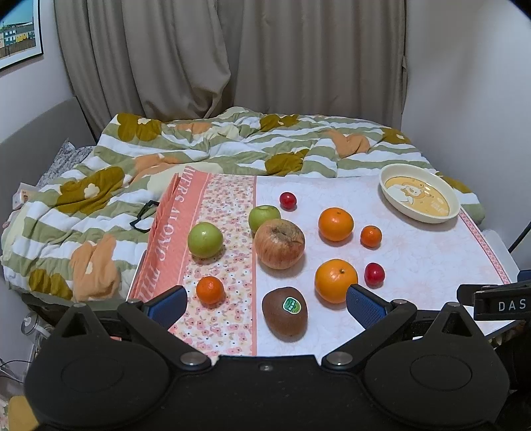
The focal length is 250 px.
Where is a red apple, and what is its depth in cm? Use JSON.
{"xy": [375, 274], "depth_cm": 32.1}
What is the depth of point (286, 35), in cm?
110.1
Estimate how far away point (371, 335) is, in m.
0.072
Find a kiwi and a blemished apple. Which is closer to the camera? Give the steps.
Kiwi: pixel (284, 309), depth ≈ 27.1 cm
Blemished apple: pixel (205, 238), depth ≈ 35.6 cm
Comparison: 27.1 < 35.6
Answer: kiwi
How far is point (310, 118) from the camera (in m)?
1.251
